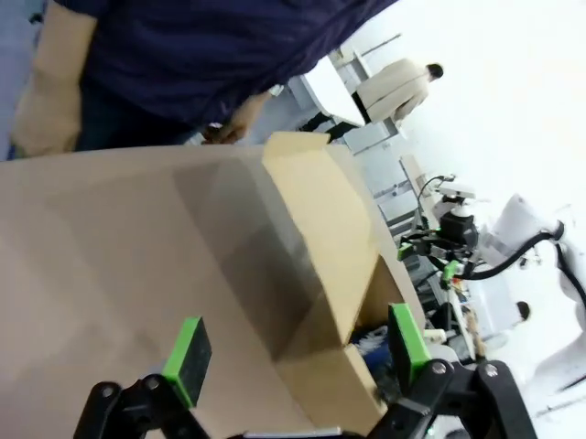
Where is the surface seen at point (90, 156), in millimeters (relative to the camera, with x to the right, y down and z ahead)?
(-169, -56, 238)

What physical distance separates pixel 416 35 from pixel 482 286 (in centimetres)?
299.1

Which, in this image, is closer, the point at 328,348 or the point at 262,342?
the point at 328,348

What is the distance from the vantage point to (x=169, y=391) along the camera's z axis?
93 millimetres

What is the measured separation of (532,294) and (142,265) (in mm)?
3970

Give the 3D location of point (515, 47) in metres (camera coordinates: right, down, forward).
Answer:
(2.644, -2.108, 2.901)

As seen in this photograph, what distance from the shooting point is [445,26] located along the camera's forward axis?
3210 mm

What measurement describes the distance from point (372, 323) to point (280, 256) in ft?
0.71

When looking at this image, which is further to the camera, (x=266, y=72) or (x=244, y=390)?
(x=266, y=72)

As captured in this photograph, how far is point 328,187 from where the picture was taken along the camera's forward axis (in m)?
0.40

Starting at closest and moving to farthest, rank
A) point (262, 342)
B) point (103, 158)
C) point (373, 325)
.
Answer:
point (103, 158)
point (262, 342)
point (373, 325)

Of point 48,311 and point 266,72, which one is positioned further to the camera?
point 266,72

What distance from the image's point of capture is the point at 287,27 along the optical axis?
12.20 inches

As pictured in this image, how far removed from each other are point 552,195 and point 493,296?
2060mm

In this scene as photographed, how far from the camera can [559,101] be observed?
284.5cm

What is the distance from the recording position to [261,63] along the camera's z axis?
346mm

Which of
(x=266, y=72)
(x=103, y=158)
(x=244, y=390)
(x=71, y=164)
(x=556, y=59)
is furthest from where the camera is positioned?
(x=556, y=59)

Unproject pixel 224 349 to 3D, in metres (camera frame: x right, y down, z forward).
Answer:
(-0.062, 0.114, 0.284)

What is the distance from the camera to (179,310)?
0.26m

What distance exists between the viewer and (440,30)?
10.678ft

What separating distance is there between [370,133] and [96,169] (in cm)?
391.6

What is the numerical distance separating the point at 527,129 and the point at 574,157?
2.409 ft

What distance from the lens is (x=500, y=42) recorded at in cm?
297.6
